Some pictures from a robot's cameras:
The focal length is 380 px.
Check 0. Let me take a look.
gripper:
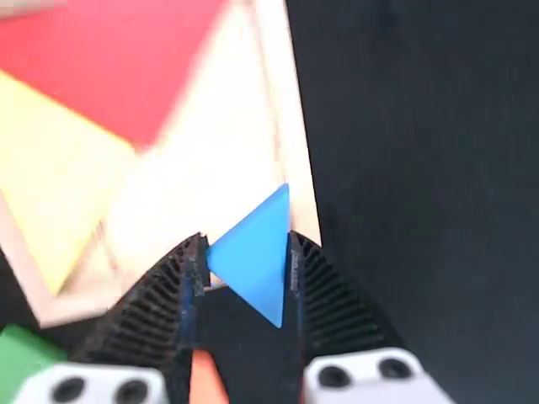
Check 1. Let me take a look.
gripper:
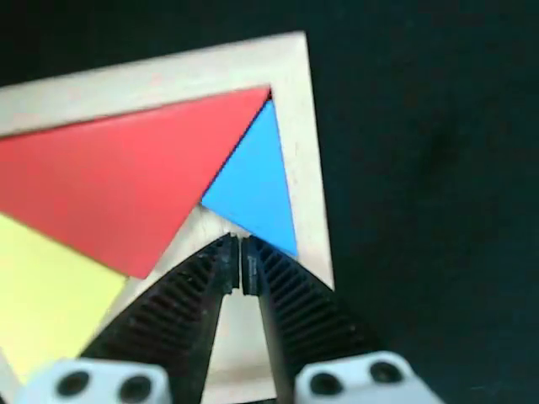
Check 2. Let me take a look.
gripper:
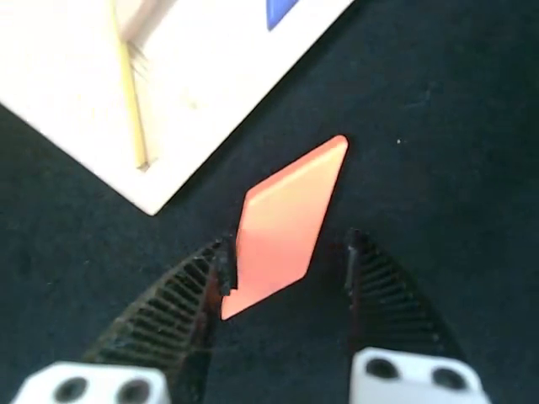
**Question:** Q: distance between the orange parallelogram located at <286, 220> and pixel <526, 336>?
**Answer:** 11.6 cm

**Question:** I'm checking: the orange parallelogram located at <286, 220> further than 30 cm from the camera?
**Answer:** no

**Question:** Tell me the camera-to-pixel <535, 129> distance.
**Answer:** 12.4 cm

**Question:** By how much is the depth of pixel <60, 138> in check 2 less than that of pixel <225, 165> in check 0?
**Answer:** 4.2 cm

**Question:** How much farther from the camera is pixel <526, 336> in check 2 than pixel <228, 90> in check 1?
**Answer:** 4.9 cm

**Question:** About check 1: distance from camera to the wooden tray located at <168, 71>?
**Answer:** 10.4 cm

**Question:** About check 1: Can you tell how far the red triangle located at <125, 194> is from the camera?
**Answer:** 11.4 cm

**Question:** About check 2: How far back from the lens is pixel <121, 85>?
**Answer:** 11.0 cm

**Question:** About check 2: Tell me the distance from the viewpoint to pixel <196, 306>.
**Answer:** 9.6 cm

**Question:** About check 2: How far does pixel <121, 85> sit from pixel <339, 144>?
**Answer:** 6.7 cm

